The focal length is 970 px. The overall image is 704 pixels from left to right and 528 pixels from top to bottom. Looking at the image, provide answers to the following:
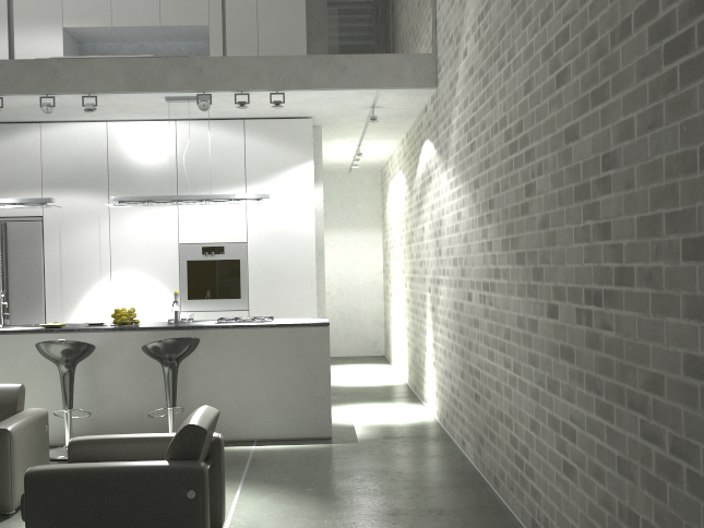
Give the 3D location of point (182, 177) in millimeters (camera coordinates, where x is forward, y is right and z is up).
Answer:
(9928, -1734, 887)

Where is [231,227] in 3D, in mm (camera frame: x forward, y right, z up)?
(9948, -1234, 374)

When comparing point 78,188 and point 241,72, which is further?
point 78,188

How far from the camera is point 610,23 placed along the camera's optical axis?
3620 millimetres

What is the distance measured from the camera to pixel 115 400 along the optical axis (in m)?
8.01

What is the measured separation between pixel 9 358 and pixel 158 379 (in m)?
1.24

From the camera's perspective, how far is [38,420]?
20.4 feet

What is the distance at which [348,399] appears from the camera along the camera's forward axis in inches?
413

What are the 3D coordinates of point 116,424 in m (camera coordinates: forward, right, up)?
(8.01, -1.96, -1.34)

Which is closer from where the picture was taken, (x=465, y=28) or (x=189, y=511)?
(x=189, y=511)

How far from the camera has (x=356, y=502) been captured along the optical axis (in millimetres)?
5877

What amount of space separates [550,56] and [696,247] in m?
1.92

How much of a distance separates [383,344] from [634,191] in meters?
12.4

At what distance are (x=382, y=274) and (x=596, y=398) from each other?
11.9m

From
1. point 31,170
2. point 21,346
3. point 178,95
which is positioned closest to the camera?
point 21,346

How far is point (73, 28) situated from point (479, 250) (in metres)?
7.58

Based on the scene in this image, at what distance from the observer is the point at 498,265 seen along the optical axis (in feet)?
19.3

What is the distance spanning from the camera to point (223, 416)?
8040 millimetres

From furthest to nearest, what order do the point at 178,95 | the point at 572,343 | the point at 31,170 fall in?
the point at 31,170, the point at 178,95, the point at 572,343

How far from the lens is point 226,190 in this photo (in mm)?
9950

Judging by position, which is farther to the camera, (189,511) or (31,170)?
(31,170)

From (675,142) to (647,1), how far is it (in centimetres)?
54

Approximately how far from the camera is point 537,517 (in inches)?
195
